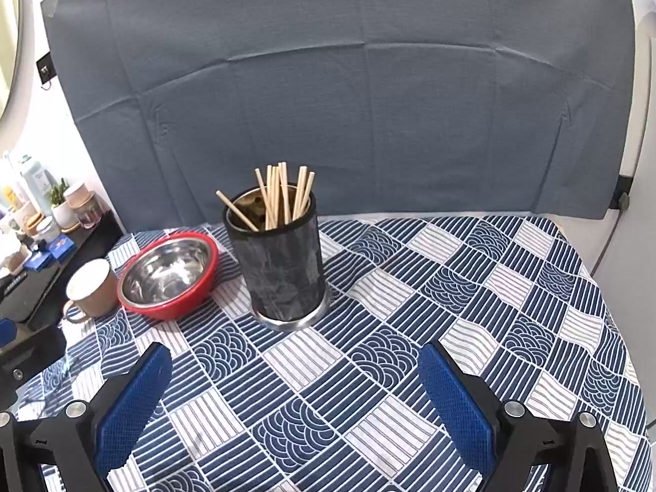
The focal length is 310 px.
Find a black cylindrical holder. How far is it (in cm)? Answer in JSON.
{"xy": [282, 260], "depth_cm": 33.4}
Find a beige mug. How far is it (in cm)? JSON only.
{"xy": [93, 285], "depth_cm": 44.8}
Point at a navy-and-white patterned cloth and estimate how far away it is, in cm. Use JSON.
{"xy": [282, 452], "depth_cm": 28.5}
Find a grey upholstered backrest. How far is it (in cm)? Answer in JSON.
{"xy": [437, 68], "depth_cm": 35.7}
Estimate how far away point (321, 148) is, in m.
0.49
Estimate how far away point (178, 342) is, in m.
0.42
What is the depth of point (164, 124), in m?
0.49
